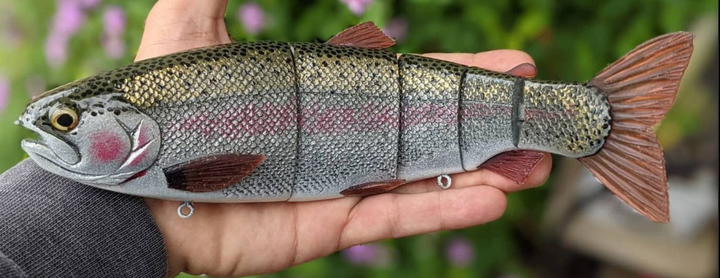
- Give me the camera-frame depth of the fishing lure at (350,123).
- 0.325 meters
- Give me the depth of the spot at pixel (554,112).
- 0.320 meters
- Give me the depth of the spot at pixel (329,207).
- 0.347 meters
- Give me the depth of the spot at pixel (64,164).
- 0.298 meters
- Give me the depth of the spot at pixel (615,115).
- 0.315 meters
